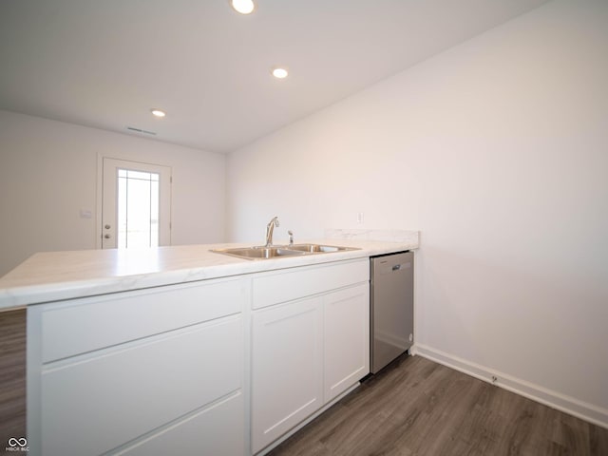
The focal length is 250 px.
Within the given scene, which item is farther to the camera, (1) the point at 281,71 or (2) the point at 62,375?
(1) the point at 281,71

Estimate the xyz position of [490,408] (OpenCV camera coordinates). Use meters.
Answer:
(1.09, 1.06, 1.44)

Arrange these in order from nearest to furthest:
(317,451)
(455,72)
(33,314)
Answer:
(33,314) < (317,451) < (455,72)

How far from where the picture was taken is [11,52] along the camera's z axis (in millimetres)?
1985

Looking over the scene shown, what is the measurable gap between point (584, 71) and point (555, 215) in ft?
2.68

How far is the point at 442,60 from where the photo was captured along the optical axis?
196cm

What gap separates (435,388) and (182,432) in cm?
154

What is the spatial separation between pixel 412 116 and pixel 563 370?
201 centimetres

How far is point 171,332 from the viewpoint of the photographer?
0.86 m

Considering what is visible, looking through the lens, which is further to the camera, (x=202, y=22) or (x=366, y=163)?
(x=366, y=163)

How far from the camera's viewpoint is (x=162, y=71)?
2.24m

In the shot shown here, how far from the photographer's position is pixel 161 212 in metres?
4.26

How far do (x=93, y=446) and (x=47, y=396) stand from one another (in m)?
0.22

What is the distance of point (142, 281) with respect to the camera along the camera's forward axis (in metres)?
0.78

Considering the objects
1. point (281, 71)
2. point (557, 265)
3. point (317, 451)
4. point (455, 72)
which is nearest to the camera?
point (317, 451)

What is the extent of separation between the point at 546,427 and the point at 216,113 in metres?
3.93

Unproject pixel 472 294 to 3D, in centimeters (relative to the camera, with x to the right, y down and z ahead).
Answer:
(123, 48, 180)

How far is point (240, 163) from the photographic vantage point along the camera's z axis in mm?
4543

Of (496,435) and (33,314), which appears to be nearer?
(33,314)

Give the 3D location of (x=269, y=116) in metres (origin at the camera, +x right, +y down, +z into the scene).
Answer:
(-0.45, -1.44, 3.19)

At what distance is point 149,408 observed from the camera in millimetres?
810

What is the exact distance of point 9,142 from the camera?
3111mm

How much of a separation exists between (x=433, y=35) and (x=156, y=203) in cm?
435
